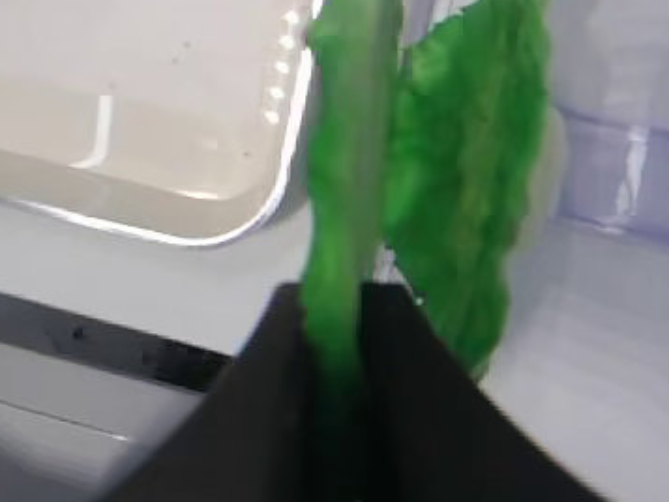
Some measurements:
Looking at this photo, what's the depth of pixel (182, 118)? Report lengths in centimeters. 28.6 centimeters
Camera distance of pixel (89, 79)? Report lengths in centimeters. 28.7 centimeters
Which one is more in the foreground, pixel (122, 6) or pixel (334, 276)? pixel (334, 276)
